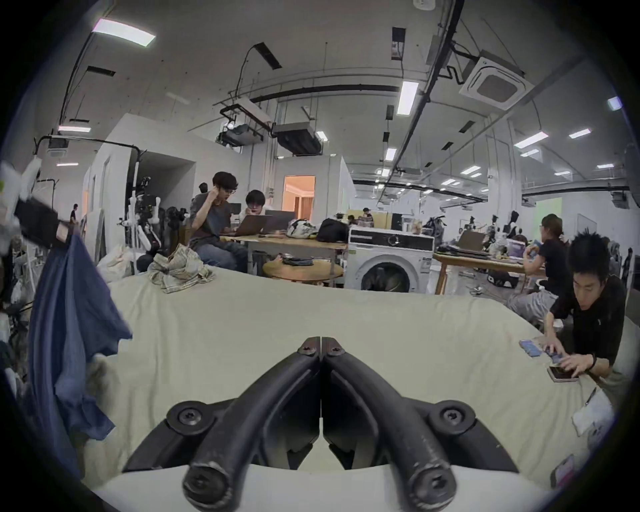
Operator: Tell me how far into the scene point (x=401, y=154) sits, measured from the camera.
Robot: 5903 millimetres or so.
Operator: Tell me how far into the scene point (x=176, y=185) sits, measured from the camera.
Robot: 4014 millimetres or so.
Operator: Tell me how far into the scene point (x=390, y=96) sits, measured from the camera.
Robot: 4266 millimetres or so.
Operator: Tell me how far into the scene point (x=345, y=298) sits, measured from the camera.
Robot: 800 millimetres or so.
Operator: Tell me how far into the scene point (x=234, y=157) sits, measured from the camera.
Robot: 5060 millimetres or so.
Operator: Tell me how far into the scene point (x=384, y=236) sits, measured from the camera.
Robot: 1179 millimetres or so.
